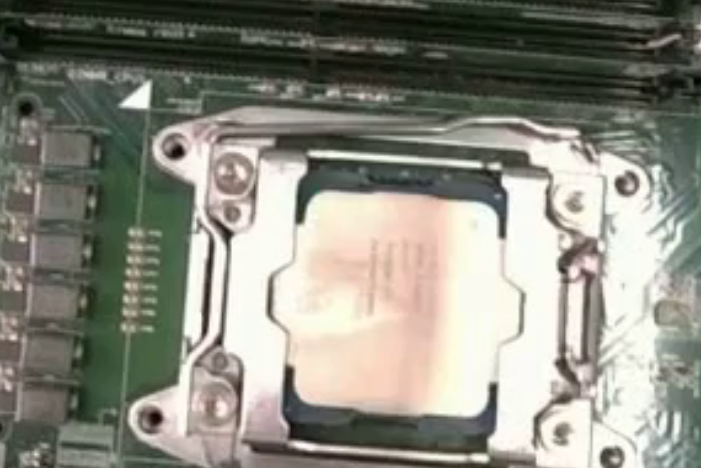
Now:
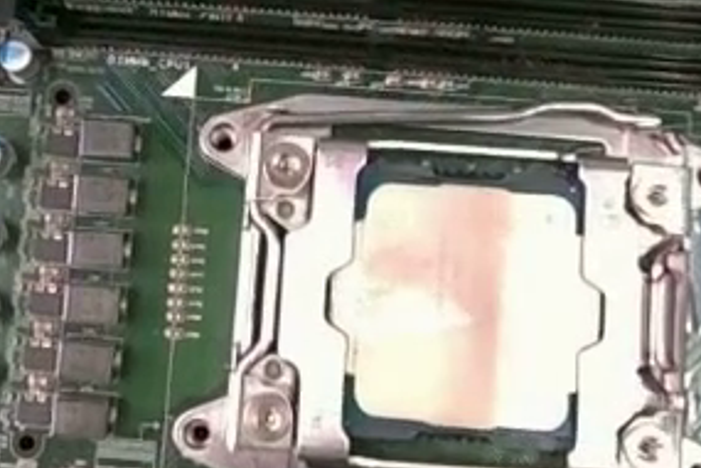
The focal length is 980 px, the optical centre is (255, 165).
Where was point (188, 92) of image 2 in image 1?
[143, 104]
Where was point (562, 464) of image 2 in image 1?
[483, 447]
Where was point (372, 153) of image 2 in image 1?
[312, 162]
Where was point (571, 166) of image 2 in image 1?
[496, 174]
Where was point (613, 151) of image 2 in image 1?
[535, 160]
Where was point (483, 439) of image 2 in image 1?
[411, 425]
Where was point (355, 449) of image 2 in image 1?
[294, 434]
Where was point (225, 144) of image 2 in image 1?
[177, 153]
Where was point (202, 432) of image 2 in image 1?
[156, 418]
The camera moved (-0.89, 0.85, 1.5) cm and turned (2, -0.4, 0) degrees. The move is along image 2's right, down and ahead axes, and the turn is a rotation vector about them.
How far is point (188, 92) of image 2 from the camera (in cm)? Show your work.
Same point in image 1: (143, 104)
Lens distortion: small
Without the rotation = (143, 104) rotated by (-2, 0.4, 0) degrees = (150, 138)
Shift in y = 138 - 92 = 46 px
Pixels from centre = 138 - 165 = -27 px
Depth = (focal length × move down - pixels from centre × move ahead) / shift = (980 × 0.85 - (-27) × 1.5) / 46 = (833 - (-40.5)) / 46 = 873.5 / 46 = 19.0 cm
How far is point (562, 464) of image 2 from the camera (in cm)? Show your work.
Same point in image 1: (483, 447)
Lens distortion: small
Without the rotation = (483, 447) rotated by (-2, 0.4, 0) degrees = (493, 485)
Shift in x = 493 - 562 = -69 px
Pixels from centre = 493 - 255 = 238 px
Depth = (focal length × move right - pixels from centre × move ahead) / shift = (980 × (-0.89) - 238 × 1.5) / (-69) = (-872.2 - 357) / (-69) = -1229.2 / (-69) = 17.8 cm
